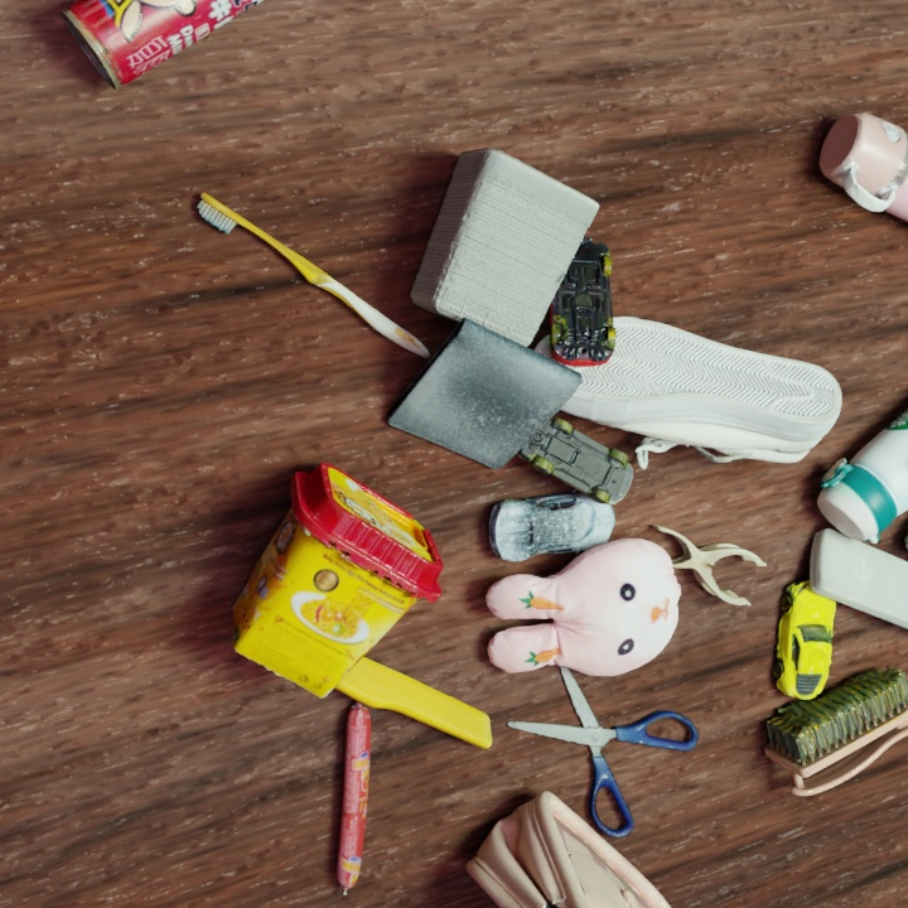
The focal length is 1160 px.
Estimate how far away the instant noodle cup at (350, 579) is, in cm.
80.1
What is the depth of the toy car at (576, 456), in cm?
88.6
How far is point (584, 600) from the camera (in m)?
0.878
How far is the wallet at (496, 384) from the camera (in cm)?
82.9
